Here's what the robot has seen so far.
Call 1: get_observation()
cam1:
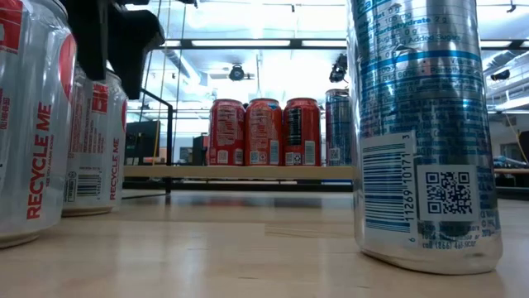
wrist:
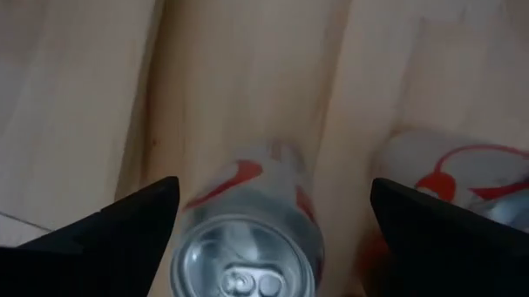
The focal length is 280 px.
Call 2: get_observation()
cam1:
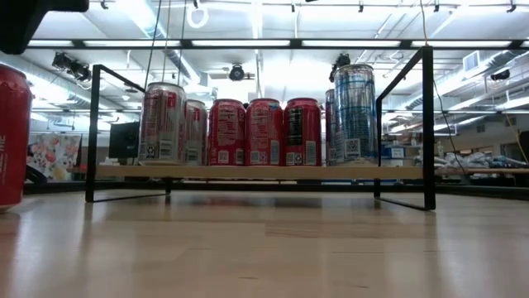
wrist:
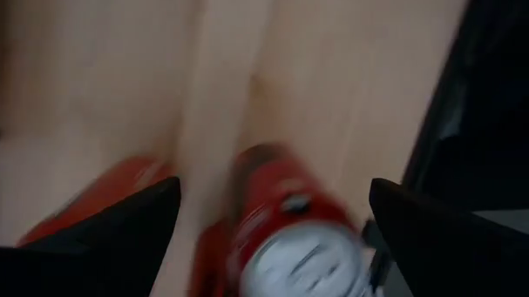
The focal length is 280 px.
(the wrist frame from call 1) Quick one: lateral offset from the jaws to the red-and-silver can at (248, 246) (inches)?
0.4 to the left
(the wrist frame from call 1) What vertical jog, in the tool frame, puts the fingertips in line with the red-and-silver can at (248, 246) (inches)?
0.6 down
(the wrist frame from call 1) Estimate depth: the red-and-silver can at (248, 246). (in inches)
4.1
